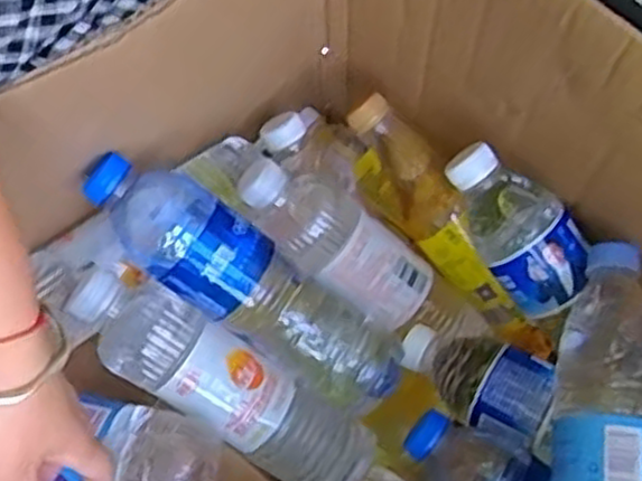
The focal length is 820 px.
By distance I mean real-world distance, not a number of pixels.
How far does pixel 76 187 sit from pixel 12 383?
185 mm

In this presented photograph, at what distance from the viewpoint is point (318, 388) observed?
543 millimetres

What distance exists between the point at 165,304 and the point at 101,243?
68 mm

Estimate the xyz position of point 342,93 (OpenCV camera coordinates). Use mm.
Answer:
(17, -116, 651)

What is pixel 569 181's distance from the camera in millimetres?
503

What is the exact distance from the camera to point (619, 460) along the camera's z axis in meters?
0.421

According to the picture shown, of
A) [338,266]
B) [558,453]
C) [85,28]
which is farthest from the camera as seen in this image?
[338,266]

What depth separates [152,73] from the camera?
1.586ft

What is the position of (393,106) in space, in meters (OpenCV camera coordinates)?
(0.051, -0.094, 0.574)

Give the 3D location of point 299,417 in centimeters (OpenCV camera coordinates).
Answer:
(-1.4, 12.0, 55.3)

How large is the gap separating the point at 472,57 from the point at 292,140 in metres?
0.161

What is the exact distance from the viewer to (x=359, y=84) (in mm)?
639

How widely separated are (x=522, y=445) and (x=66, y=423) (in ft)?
0.898

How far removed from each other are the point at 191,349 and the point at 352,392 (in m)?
0.112

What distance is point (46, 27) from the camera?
0.351m

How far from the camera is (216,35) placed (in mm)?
503

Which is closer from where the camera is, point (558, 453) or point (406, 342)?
point (558, 453)

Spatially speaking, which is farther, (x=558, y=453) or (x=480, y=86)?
(x=480, y=86)

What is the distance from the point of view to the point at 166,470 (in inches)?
18.97

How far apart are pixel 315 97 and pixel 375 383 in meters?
0.235

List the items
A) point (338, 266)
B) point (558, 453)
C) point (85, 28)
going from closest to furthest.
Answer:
point (85, 28)
point (558, 453)
point (338, 266)

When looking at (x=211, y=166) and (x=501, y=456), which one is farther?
(x=211, y=166)

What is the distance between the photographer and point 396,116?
57.0cm
